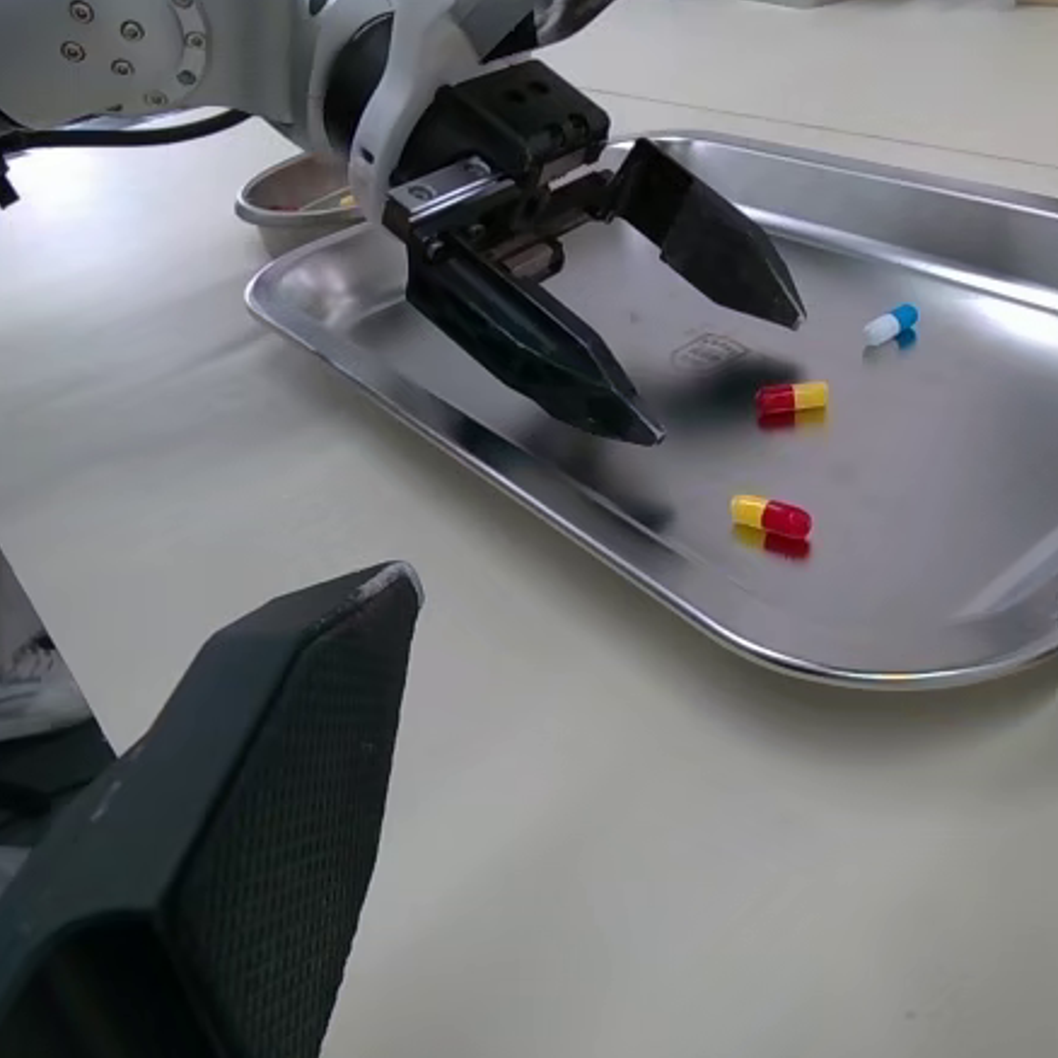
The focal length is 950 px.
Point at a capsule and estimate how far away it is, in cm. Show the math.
Pixel: (769, 515)
Opposite edges: (733, 507), (810, 526)
Span in pixels = √((810 - 733)² + (526 - 507)²) = 79 px
True span ≈ 1.9 cm
Distance from the camera = focal length · true span / span in pixels = 950 · 1.9 / 79 = 22.8 cm
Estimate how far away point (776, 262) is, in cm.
28.0
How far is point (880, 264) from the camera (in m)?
0.331
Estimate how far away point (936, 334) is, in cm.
28.8
